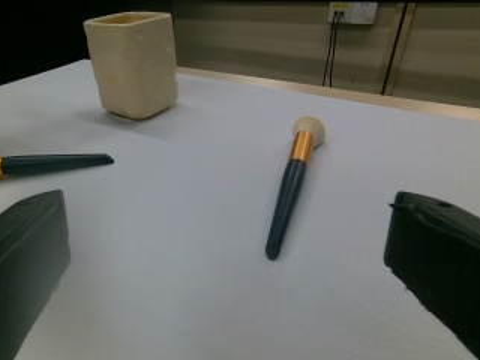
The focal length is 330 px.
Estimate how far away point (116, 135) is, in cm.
36.5
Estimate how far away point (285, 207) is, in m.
0.23
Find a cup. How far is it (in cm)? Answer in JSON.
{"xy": [129, 36], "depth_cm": 33.6}
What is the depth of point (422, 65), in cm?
124.3
